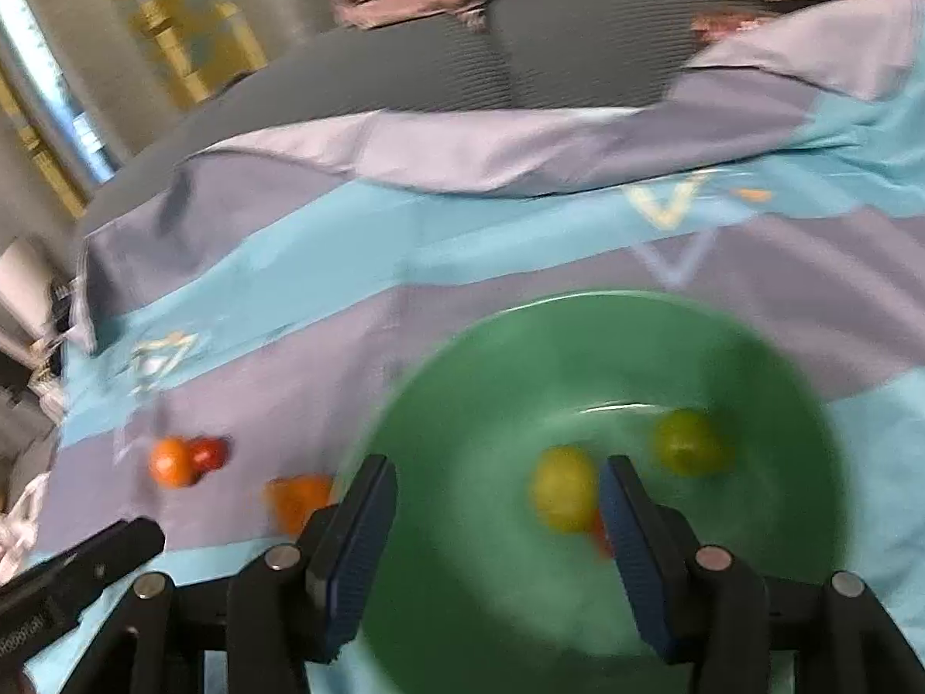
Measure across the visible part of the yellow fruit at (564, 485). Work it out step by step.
Real size ≈ 4.2 cm
Edge pixels: (564, 446), (564, 534)
Size in pixels = 534 - 446 = 88 px
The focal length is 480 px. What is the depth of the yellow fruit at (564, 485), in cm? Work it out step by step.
Depth = focal length · real size / size in pixels = 480 · 4.2 / 88 = 22.9 cm
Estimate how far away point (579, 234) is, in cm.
35.8
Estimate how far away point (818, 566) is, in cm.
13.0
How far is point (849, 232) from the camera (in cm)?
28.5
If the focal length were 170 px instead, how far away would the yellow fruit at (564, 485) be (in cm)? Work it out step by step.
Depth = focal length · real size / size in pixels = 170 · 4.2 / 88 = 8.1 cm
